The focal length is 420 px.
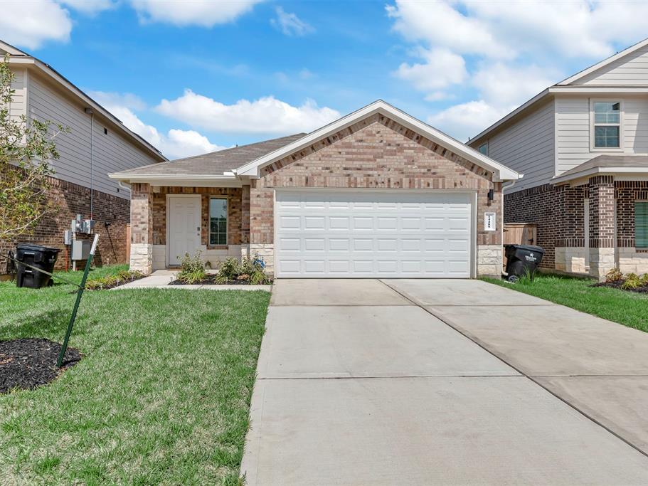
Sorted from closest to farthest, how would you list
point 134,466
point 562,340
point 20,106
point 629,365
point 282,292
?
point 134,466, point 629,365, point 562,340, point 282,292, point 20,106

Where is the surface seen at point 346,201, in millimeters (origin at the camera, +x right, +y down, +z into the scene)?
(612, -1151, 11760)

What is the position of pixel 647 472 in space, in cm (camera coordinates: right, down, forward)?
(209, 148, 275)

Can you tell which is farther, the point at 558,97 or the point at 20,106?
the point at 558,97

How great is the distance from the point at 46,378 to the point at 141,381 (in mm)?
932

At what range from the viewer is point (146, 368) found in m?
4.38

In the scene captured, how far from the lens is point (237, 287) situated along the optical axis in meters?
10.2

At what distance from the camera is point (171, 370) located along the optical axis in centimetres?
432

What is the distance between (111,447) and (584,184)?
1480cm

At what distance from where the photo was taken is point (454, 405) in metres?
3.71

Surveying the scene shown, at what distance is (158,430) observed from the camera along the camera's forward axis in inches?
120

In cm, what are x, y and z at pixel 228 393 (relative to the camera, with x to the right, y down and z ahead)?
(-85, 135, 376)

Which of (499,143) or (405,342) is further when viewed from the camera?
(499,143)

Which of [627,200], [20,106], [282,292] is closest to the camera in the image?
[282,292]

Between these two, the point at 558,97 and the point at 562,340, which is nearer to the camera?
the point at 562,340

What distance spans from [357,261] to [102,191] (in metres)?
10.7

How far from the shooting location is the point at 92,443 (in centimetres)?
289

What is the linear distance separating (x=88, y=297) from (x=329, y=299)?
4788 mm

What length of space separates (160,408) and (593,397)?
151 inches

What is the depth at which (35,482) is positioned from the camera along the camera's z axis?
2462mm

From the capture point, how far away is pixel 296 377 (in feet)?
14.2

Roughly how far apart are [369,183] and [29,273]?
29.0 feet

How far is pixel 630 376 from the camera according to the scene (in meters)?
4.44
